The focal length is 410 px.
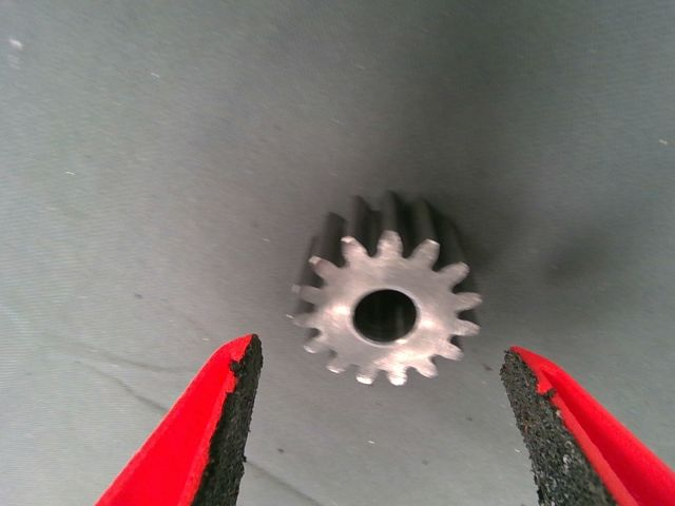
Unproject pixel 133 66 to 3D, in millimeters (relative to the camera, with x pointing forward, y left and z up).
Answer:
(89, 46, 42)

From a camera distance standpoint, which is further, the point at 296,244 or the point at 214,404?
the point at 296,244

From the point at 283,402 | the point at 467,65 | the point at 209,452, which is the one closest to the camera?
the point at 209,452

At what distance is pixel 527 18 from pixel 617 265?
67mm

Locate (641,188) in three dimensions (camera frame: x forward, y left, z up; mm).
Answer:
(97, -71, 17)

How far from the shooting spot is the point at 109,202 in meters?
0.105

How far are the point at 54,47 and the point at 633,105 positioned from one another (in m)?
0.127

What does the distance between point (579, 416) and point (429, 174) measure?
59mm

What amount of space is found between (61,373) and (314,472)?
97 millimetres

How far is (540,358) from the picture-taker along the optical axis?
0.293ft

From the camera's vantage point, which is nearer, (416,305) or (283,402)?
(416,305)

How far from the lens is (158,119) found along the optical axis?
9.4cm

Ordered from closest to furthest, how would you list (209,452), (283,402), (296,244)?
(209,452)
(296,244)
(283,402)

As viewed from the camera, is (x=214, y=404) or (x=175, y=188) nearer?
(x=214, y=404)

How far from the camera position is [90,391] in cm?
14.1

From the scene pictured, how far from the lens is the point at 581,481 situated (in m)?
0.065

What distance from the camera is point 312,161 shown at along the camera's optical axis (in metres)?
0.098

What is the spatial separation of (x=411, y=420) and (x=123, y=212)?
111mm

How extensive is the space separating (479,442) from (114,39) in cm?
15.9

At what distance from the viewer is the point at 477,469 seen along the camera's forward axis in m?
0.151

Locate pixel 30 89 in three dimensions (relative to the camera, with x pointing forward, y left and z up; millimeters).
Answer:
(93, 72, 38)

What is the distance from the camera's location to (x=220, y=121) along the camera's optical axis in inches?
3.70

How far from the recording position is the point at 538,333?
12.0 cm
